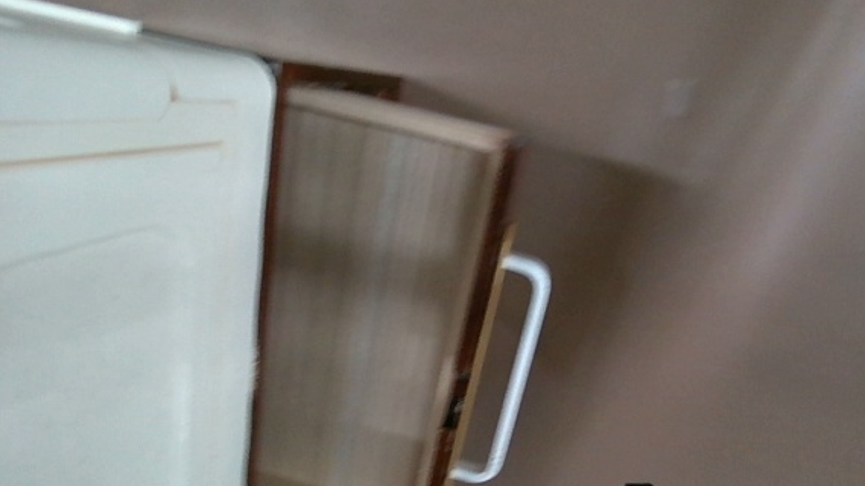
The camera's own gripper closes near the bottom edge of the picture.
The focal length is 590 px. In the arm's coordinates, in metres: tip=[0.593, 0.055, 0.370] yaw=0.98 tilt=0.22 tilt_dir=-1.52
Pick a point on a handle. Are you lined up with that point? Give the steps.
Handle: pixel (526, 266)
Going straight down, the gripper lands at: (546, 217)
Error right in the picture ≈ -0.002 m
Error up in the picture ≈ -0.007 m
Picture right, in the arm's axes = (cos(yaw), sin(yaw)) = (cos(0.98), sin(0.98)) = (0.557, 0.830)
Picture up, in the arm's axes = (-sin(yaw), cos(yaw)) = (-0.830, 0.557)
Move = error right × picture right + error up × picture up = -0.002 × (0.557, 0.830) + (-0.007) × (-0.830, 0.557) = (0.005, -0.006) m
Target = tip + move = (0.593, 0.055) + (0.005, -0.006) = (0.598, 0.049) m
Length of the move = √(0.005² + (-0.006)²) = 0.008 m
Lined up (within 0.02 m)? 0.008 < 0.02, so yes
